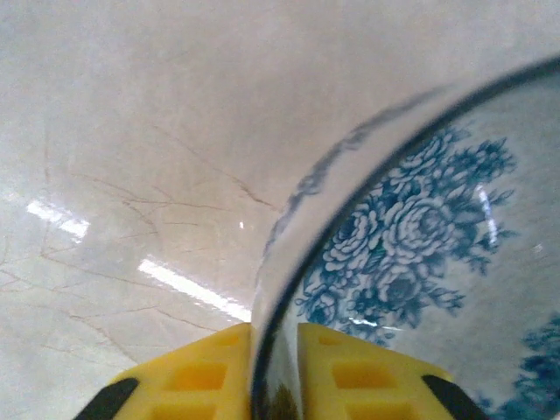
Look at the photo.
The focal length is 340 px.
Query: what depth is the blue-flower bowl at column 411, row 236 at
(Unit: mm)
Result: About 119 mm from the camera.
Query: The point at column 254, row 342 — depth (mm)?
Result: Close to 77 mm.
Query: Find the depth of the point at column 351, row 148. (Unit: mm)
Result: The camera is 112 mm from the point at column 351, row 148.
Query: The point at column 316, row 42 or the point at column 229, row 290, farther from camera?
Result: The point at column 229, row 290, it's more distant.
